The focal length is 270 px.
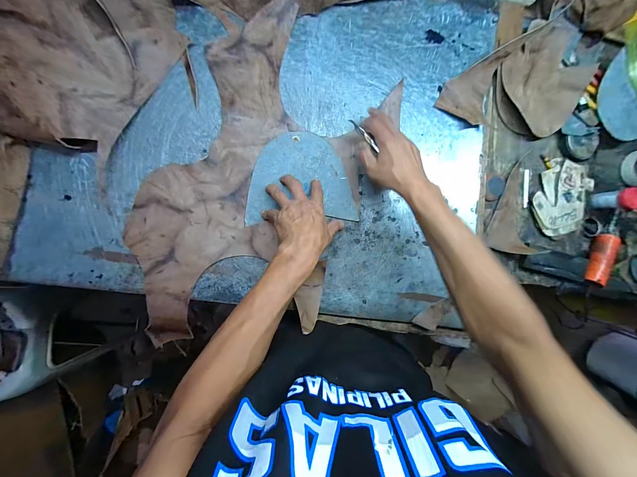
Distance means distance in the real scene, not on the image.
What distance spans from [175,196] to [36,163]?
0.661 feet

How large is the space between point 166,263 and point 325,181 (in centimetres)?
29.8

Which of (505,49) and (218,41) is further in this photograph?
(505,49)

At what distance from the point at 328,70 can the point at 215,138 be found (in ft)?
0.78

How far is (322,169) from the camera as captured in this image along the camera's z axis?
0.48m

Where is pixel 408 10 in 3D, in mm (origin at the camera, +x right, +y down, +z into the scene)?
(172, -437, 522)

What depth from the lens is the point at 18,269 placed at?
403 mm

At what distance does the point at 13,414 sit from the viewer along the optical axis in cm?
93.0

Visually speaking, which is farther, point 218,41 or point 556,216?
point 556,216

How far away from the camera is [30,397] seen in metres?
0.98

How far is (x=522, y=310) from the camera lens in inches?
12.35

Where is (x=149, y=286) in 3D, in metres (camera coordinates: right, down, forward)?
(-0.271, 0.077, 0.438)

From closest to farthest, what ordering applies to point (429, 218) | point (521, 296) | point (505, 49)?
point (521, 296) < point (429, 218) < point (505, 49)

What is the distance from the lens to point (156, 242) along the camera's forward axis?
0.44 metres

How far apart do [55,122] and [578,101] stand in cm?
92.5

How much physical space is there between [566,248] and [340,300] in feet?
1.69

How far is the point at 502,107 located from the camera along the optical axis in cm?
56.1

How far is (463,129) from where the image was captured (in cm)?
52.9

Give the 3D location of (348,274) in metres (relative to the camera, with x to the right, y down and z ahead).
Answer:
(0.053, 0.065, 0.490)

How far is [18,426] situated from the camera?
0.96m

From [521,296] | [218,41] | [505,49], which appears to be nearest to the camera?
[521,296]

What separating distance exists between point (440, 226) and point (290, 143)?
0.28 metres

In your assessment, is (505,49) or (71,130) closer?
(71,130)
